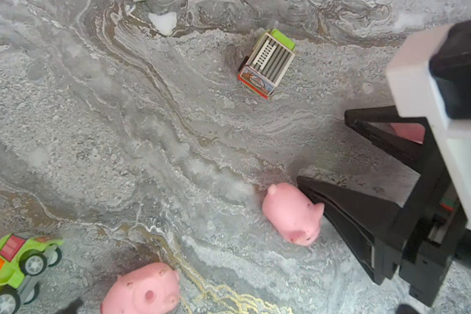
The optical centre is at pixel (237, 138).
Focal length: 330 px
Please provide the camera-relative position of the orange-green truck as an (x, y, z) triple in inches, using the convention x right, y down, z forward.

[-4.9, 2.9, 7.0]

